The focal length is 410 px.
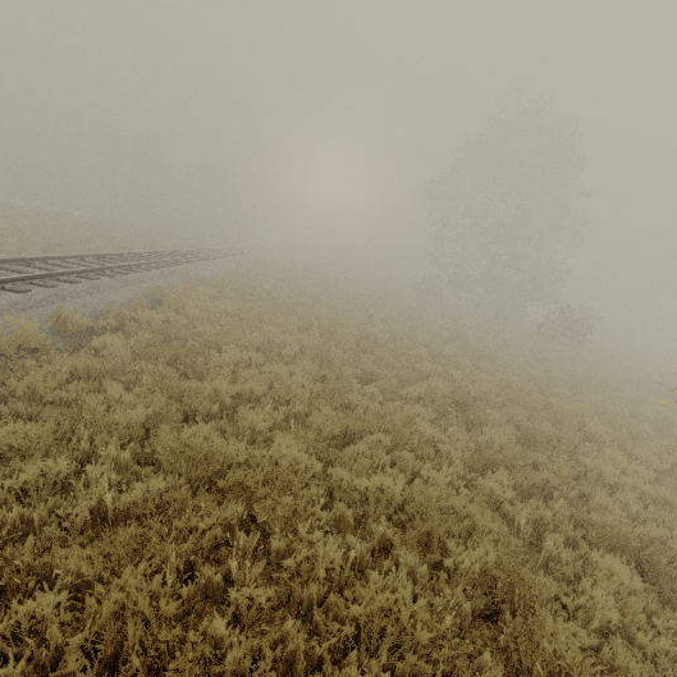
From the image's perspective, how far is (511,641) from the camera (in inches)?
143

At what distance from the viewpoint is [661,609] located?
413 cm

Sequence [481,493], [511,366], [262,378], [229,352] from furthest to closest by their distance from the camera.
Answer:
[511,366]
[229,352]
[262,378]
[481,493]

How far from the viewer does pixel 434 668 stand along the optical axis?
130 inches

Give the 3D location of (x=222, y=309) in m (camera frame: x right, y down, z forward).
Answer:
(-3.96, -0.98, 14.26)

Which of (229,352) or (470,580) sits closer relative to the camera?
(470,580)

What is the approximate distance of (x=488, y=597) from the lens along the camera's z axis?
4.06m

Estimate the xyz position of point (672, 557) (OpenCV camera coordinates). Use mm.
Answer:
(4610, 3020, 5359)

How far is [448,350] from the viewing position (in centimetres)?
1608

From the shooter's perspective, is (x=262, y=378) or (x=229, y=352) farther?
(x=229, y=352)

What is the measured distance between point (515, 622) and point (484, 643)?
35 cm

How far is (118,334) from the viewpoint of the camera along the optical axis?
367 inches

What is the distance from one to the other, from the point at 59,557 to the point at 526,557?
5049mm

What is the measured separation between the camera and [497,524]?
4.53 metres

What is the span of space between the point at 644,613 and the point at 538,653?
2.05 meters

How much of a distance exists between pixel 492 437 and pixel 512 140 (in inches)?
1358

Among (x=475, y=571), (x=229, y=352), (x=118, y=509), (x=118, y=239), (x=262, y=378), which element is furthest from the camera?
(x=118, y=239)

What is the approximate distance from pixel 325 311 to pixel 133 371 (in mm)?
10498

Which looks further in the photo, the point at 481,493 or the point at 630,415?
the point at 630,415

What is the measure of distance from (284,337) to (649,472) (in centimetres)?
862

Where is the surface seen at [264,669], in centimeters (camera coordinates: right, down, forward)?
(-55, 247, 298)

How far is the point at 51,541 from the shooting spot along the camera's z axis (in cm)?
388
